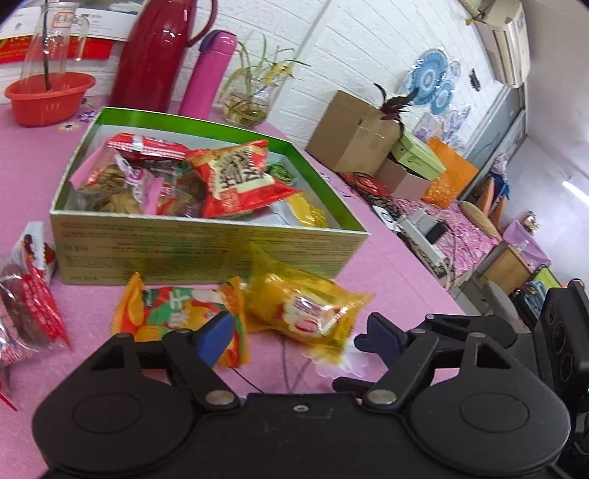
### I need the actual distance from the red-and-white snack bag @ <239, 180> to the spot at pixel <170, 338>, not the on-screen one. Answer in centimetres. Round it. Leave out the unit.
16

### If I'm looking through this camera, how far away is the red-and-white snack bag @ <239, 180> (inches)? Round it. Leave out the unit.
9

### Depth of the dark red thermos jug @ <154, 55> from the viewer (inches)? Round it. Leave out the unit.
13

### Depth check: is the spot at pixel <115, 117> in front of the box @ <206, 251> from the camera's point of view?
No.

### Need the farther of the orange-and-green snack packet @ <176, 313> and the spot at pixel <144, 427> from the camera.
orange-and-green snack packet @ <176, 313>

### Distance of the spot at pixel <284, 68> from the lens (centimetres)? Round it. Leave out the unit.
57

